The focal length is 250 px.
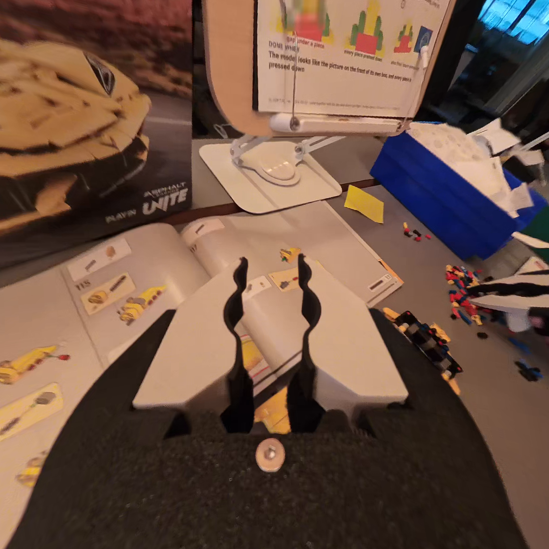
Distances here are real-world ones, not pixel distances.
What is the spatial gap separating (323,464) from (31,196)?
266 mm

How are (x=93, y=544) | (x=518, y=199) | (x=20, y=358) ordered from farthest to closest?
(x=518, y=199), (x=20, y=358), (x=93, y=544)

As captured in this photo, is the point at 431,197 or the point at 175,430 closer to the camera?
the point at 175,430

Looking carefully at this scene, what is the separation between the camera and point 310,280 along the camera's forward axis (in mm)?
110

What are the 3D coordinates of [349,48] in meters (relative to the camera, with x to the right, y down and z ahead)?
(0.079, -0.234, 0.267)

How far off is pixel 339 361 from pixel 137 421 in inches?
2.14

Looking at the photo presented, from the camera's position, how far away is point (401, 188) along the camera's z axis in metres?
0.51

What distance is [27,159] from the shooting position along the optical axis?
0.594 feet

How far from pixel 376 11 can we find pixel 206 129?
5.467 feet

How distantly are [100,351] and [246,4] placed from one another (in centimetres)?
29.3

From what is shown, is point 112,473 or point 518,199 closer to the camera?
point 112,473

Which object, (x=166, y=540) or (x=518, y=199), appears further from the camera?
(x=518, y=199)

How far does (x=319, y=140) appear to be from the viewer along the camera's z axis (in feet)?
1.46

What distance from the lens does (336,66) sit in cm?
26.7

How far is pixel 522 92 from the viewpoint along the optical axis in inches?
190.07

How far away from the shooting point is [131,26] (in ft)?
0.57

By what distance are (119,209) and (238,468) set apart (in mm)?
278

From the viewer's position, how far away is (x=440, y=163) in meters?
0.43

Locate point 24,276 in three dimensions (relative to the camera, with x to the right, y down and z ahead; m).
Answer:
(-0.220, 0.003, 0.221)

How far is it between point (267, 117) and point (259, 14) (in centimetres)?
7.1

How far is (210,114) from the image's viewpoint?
1809 mm

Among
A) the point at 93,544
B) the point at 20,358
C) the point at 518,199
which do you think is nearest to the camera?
the point at 93,544

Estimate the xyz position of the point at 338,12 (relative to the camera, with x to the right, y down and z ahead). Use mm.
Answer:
(61, -246, 244)
